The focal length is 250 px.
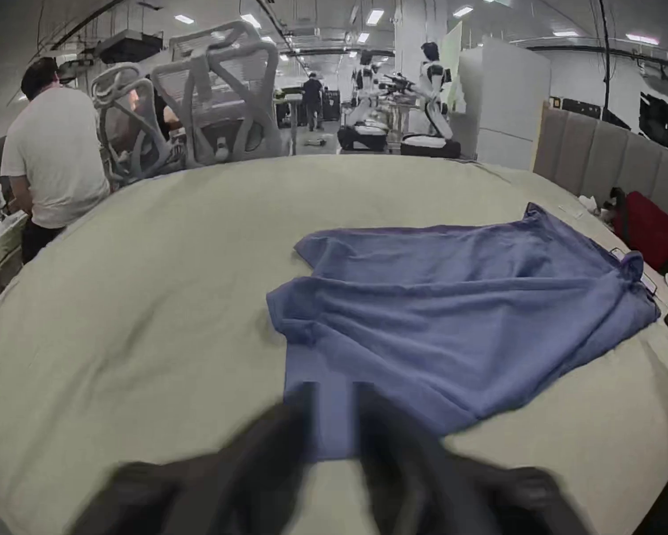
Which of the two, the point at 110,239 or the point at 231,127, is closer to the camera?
the point at 110,239

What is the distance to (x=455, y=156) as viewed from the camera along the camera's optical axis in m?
2.54

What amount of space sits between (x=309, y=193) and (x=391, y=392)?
0.46 m

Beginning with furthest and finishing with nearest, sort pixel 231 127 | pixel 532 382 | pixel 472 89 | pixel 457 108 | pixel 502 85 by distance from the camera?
1. pixel 457 108
2. pixel 472 89
3. pixel 502 85
4. pixel 231 127
5. pixel 532 382

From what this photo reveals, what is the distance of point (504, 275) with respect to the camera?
27.4 cm

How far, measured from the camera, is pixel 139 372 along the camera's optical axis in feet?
0.58

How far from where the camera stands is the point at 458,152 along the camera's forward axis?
8.281ft

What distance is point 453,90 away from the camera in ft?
8.59

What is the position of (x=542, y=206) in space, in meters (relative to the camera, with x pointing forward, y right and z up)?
(0.543, 0.587, 0.178)

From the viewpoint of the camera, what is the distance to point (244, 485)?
0.153 feet

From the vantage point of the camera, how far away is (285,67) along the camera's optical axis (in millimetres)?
4986

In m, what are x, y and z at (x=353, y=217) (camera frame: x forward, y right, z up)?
(0.430, 0.033, 0.086)

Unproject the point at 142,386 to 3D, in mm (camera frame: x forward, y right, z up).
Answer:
(167, -172, -104)

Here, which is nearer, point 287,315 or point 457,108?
point 287,315

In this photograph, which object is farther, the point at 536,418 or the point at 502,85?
the point at 502,85

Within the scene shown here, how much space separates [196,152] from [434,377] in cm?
121.4

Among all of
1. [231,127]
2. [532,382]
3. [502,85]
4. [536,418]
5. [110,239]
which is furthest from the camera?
[502,85]

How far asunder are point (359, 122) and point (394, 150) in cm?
70.0

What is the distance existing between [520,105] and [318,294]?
351.0 centimetres

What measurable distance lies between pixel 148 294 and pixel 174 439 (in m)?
0.21

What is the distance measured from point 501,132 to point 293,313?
134.24 inches

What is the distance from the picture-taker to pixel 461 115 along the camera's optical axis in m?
2.79

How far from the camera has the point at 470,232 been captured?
0.37 m
